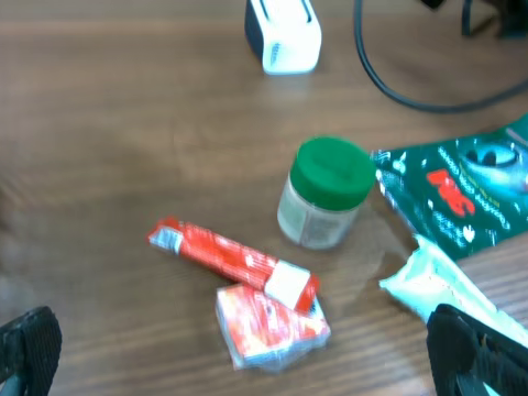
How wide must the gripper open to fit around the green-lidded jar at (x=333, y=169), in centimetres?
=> About 6cm
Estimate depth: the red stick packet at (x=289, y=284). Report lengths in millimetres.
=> About 260mm
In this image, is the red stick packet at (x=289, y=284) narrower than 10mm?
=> No
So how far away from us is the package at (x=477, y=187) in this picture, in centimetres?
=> About 39cm
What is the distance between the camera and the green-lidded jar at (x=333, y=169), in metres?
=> About 0.28m
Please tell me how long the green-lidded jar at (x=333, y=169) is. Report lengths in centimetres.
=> About 10cm
